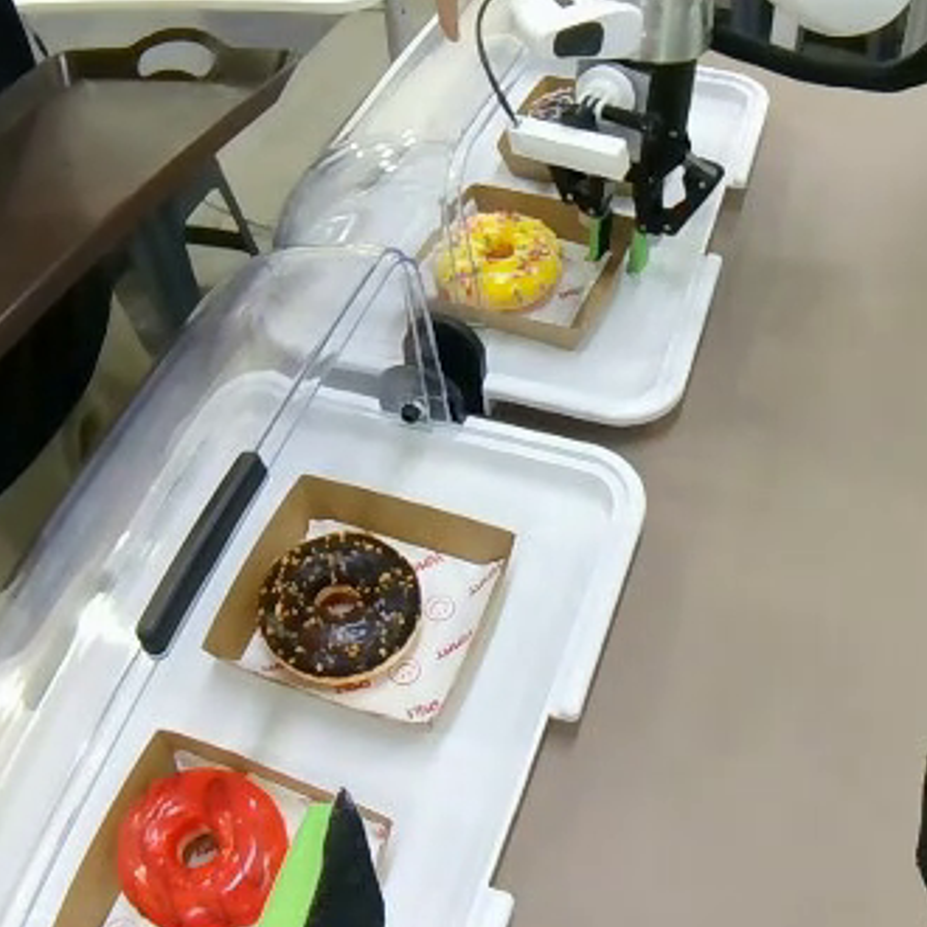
Which half of the photo would a careless crop have to discard to lose the part of the tray at (x=96, y=133), left or right?
left

Which way should the tray at (x=96, y=133) be pushed to move it toward the nearest side edge of the photo, right or left?
left

